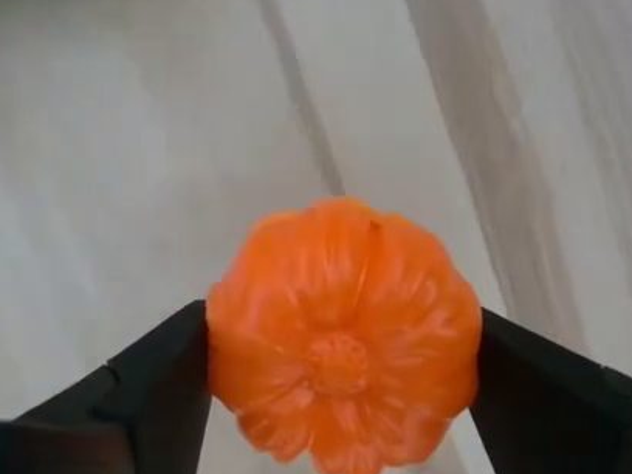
How far is the surface at (600, 293) located from the orange ball near (343, 336)?
Answer: 14.6 centimetres.
How far does the surface at (330, 14) lie from the point of view of this shot?
Answer: 17.0 centimetres.
Let me know the depth of the orange ball near (343, 336).
Answer: 8.6 centimetres.
Need depth of the surface at (14, 163) from the camera.
Answer: 17.6 centimetres.
What depth would a depth sensor at the camera report for the surface at (366, 282)?
Answer: 8.5 centimetres.
Work out whether the surface at (98, 358) or the surface at (436, 332) is the more distant one.
Answer: The surface at (98, 358).
